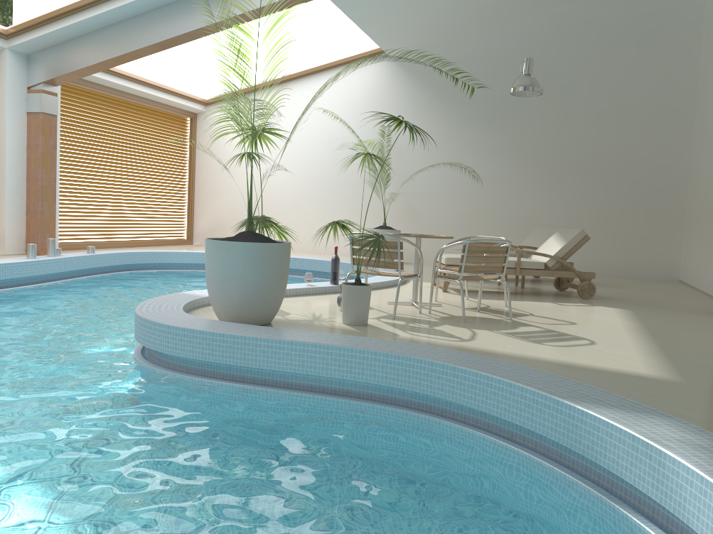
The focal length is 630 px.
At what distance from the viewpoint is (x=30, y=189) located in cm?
978

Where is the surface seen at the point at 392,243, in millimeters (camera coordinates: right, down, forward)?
(314, -210, 5557)

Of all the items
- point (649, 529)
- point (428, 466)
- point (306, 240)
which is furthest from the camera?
point (306, 240)

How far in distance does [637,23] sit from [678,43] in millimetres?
802

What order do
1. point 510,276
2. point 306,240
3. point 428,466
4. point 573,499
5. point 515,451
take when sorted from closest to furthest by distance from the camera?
point 573,499 < point 428,466 < point 515,451 < point 510,276 < point 306,240

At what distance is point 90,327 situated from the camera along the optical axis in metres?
5.72

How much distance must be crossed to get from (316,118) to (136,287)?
637 cm

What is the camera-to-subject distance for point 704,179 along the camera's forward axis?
9951 mm

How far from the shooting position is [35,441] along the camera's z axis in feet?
9.77

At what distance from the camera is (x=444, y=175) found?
1269 centimetres

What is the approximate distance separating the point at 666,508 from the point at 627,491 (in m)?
0.38

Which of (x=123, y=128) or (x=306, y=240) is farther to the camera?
(x=306, y=240)

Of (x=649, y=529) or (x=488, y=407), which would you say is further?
(x=488, y=407)

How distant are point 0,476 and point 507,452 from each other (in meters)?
2.28

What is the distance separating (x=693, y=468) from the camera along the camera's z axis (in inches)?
85.0

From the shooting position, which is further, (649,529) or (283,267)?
(283,267)

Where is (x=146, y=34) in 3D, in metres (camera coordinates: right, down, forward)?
(-2.97, -3.29, 8.94)

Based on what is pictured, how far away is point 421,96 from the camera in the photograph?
502 inches

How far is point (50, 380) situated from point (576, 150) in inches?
408

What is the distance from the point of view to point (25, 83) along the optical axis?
380 inches

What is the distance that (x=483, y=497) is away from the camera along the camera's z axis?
2.61 meters

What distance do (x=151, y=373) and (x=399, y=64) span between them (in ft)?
33.1

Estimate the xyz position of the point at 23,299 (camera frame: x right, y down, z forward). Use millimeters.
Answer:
(-3761, 365, 7131)
